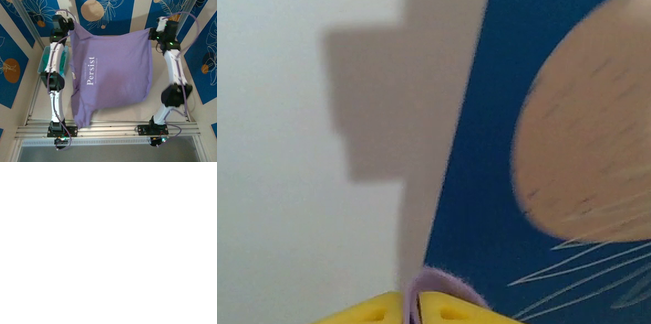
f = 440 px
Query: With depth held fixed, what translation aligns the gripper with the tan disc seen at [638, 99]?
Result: Right by 9.9 centimeters, up by 1.1 centimeters
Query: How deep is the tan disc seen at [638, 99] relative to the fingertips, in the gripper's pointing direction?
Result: 11.2 centimeters
